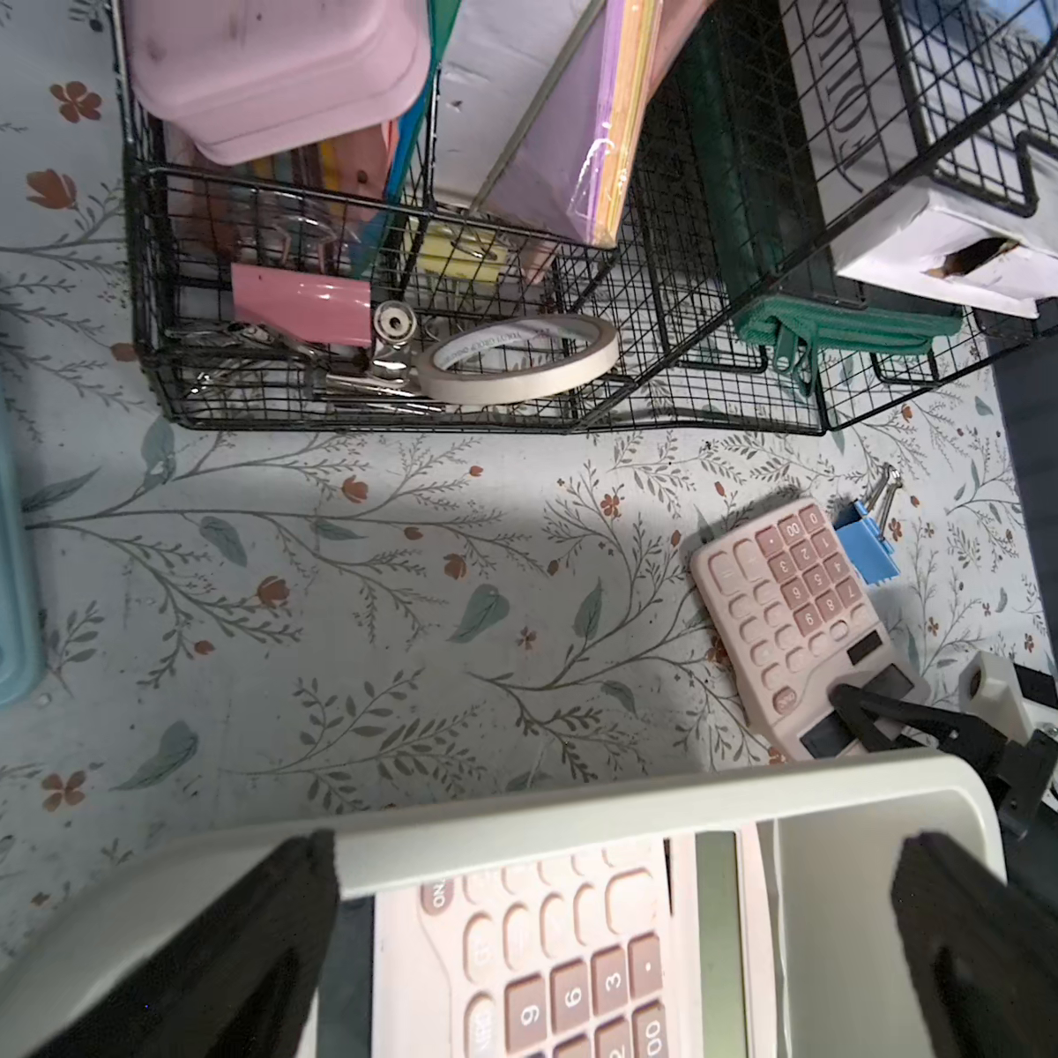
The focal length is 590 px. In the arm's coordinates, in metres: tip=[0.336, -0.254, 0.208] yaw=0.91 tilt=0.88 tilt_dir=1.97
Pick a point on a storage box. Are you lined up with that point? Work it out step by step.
Storage box: pixel (587, 807)
Going straight down, the gripper lands at: (500, 818)
Offset right in the image ~ 0.022 m
Offset up in the image ~ 0.001 m
Image right, in the arm's axes = (cos(yaw), sin(yaw)) = (cos(0.91), sin(0.91)) = (0.614, 0.790)
Image up, in the arm's axes = (-sin(yaw), cos(yaw)) = (-0.790, 0.614)
Move = offset right * image right + offset up * image up = 0.022 * (0.614, 0.790) + 0.001 * (-0.790, 0.614) = (0.013, 0.018) m
New position = tip + move = (0.336, -0.254) + (0.013, 0.018) = (0.349, -0.236) m
Length of the move = sqrt(0.013**2 + 0.018**2) = 0.022 m
Lined up (within 0.02 m)? 0.022 >= 0.02, so no
